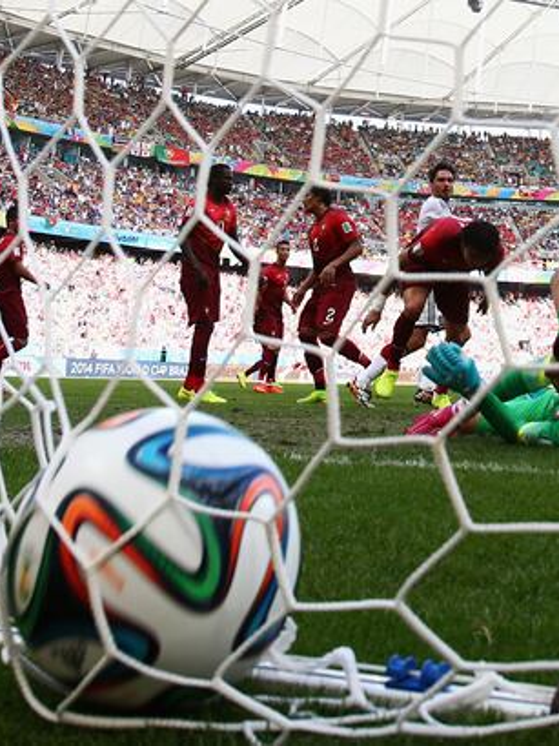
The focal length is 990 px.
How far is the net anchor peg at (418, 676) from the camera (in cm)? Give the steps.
Endpoints: (385, 663), (448, 673)
Real span ~ 10.5 cm
Span in the image = sqrt((448 - 385)**2 + (673 - 663)**2) = 64 px
Depth = focal length * real span / span in the image = 990 * 10.5 / 64 = 162.4 cm
